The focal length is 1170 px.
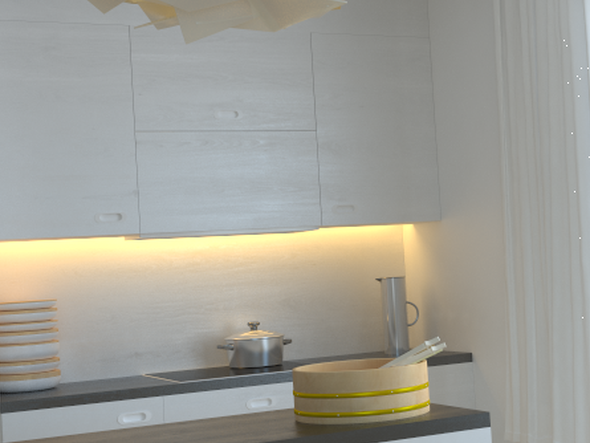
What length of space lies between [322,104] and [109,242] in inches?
43.4

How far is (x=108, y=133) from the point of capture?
4805 millimetres

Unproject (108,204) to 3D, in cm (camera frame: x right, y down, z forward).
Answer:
(-74, -7, 479)

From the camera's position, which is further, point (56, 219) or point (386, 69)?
point (386, 69)

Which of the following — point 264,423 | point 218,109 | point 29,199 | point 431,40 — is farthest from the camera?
point 431,40

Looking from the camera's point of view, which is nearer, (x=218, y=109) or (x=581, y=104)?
(x=581, y=104)

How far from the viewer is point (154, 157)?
4874 millimetres

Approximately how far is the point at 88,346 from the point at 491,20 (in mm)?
2205

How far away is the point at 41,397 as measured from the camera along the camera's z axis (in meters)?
4.48

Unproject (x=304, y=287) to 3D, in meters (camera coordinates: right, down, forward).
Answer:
(0.05, 0.31, 5.51)

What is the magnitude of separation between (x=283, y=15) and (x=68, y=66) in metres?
3.79

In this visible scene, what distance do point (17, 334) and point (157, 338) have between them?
0.69 m

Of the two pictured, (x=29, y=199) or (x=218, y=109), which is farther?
(x=218, y=109)

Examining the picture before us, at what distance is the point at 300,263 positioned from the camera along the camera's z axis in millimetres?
5508

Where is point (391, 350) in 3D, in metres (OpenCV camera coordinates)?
(0.45, 0.60, 5.41)

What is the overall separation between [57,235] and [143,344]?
0.74 m

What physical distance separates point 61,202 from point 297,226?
1001mm

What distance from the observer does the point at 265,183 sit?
5051 millimetres

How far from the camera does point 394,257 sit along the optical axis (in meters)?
5.70

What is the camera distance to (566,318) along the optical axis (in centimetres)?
431

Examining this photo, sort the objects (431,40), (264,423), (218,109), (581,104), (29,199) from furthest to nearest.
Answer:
1. (431,40)
2. (218,109)
3. (29,199)
4. (581,104)
5. (264,423)

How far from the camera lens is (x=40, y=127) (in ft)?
15.4

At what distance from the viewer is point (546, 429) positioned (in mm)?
4477
